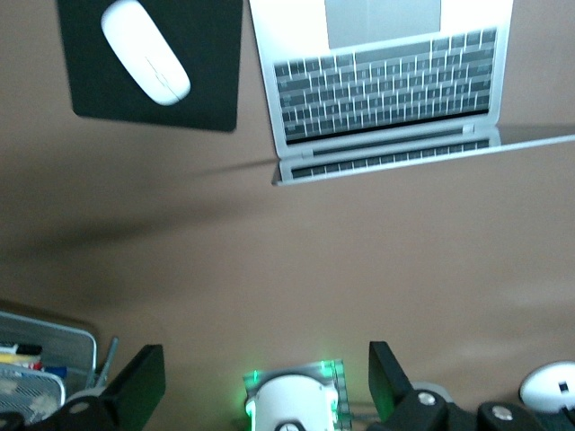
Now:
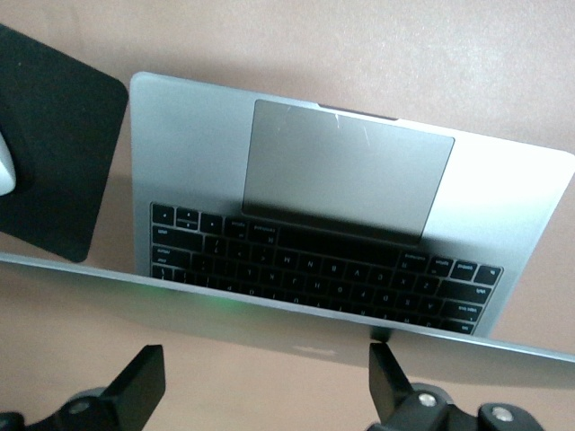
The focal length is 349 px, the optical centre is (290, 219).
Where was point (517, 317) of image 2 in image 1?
[516, 61]
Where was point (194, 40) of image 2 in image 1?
out of view
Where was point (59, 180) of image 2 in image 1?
[211, 73]
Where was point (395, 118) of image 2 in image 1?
out of view
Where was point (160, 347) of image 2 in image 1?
on the gripper
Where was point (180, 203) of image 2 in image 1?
[290, 57]
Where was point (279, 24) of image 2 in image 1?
out of view
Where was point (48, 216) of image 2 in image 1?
[207, 103]
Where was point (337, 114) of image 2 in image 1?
out of view
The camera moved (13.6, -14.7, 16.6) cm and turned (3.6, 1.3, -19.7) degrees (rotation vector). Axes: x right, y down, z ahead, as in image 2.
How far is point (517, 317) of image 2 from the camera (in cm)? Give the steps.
Match in image 1: (516, 61)
Lens distortion: small
Without the rotation = (516, 61) rotated by (-3.6, -1.3, 19.7) degrees = (536, 169)
Disparity in y = 169 - 317 = -148 px
Pixels from centre = 169 - 219 = -50 px
Depth = (focal length * move down - pixels from centre * move ahead) / disparity = (349 * (-14.7) - (-50) * 16.6) / (-148) = (-5130.3 - (-830)) / (-148) = -4300.3 / (-148) = 29.1 cm
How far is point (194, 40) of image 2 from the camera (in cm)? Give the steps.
Match in image 1: out of view, so can't triangulate
Depth ≈ 22.5 cm
